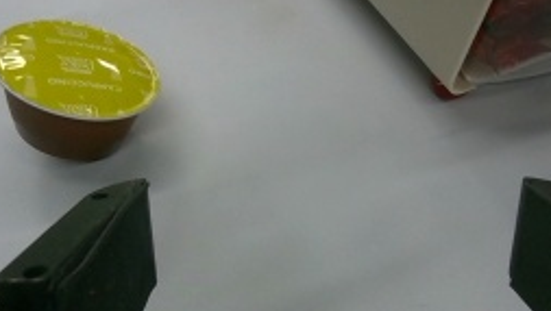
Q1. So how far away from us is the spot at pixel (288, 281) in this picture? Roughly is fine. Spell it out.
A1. Fifteen centimetres.

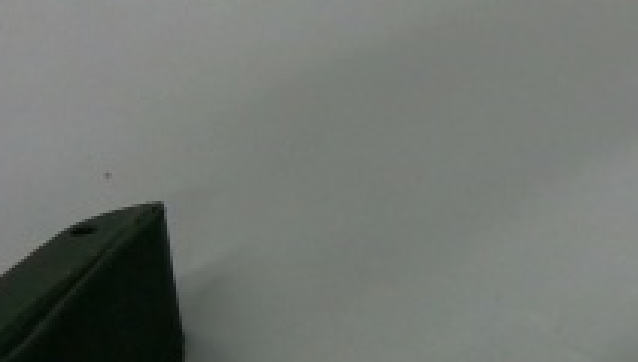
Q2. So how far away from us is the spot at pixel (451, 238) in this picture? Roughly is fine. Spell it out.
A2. Ten centimetres.

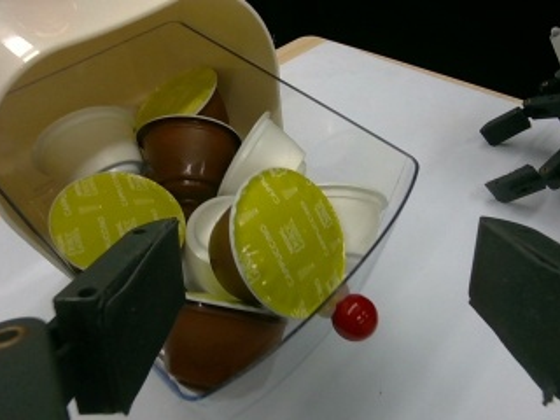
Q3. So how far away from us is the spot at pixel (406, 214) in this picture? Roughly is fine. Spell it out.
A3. Thirty-three centimetres.

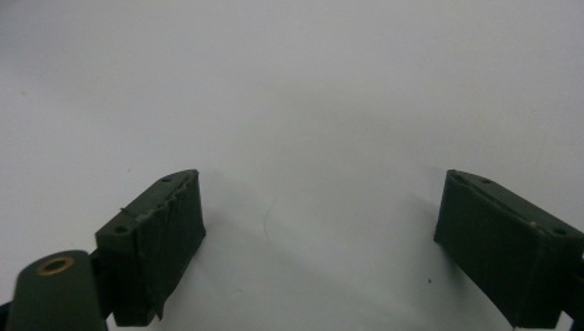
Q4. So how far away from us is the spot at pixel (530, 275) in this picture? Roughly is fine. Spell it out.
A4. Seven centimetres.

